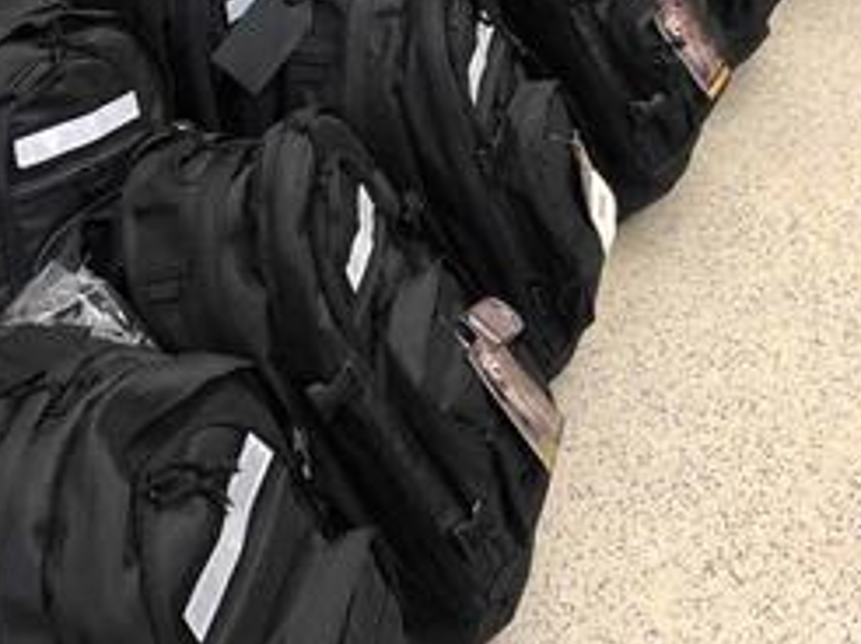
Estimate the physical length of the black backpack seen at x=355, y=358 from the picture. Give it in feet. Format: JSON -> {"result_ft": 1.3}
